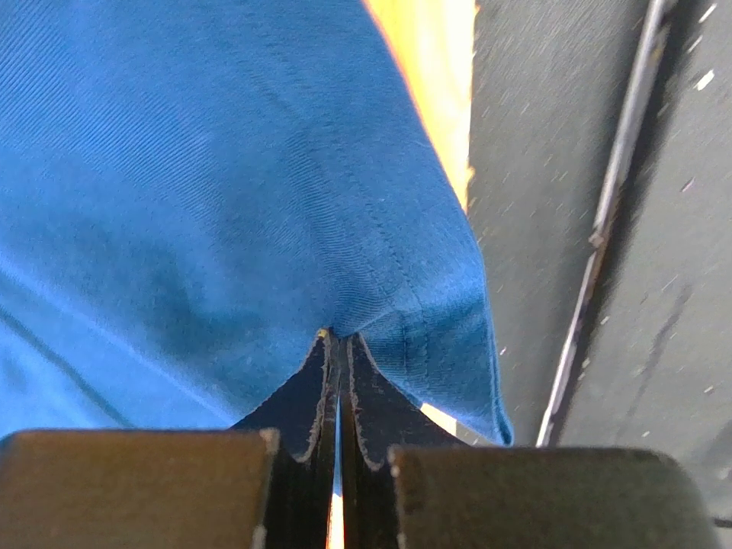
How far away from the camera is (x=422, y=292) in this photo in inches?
5.14

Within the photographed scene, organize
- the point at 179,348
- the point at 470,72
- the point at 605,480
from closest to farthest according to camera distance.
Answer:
the point at 605,480, the point at 470,72, the point at 179,348

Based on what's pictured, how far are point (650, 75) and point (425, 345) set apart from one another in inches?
3.26

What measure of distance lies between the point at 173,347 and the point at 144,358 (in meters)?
0.013

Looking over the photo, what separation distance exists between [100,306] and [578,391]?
6.31 inches

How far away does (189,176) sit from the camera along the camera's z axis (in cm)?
12.6

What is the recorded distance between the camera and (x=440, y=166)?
0.115m

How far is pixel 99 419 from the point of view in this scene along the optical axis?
0.198 metres

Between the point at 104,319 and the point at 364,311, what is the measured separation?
0.089 m

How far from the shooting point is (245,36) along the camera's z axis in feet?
0.339

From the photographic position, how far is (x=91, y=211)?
0.452ft

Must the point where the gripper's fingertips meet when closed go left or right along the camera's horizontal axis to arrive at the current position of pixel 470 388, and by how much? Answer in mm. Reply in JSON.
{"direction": "right", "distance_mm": 39}

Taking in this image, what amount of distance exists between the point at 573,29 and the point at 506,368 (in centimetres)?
11.0

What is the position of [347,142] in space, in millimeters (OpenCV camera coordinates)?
(-4, -30, 114)

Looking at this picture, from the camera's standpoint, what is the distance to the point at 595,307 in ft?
0.474

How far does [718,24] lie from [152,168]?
12.5 cm

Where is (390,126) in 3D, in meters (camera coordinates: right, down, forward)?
(0.005, -0.033, 0.110)

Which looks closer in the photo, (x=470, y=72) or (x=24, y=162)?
(x=470, y=72)

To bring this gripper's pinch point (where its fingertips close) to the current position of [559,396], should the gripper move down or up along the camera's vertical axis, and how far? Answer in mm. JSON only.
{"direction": "down", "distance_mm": 23}

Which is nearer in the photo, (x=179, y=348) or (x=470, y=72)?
(x=470, y=72)

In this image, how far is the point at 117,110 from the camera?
117 millimetres

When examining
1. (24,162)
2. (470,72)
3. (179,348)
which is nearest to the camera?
(470,72)

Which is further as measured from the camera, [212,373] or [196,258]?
[212,373]

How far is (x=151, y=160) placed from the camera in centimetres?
12.4

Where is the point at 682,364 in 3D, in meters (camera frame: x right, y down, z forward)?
(0.095, 0.027, 0.152)

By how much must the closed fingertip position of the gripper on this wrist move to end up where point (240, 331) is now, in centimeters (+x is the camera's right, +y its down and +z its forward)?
(-3.2, -0.2, 0.7)

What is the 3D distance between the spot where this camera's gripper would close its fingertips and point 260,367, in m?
0.031
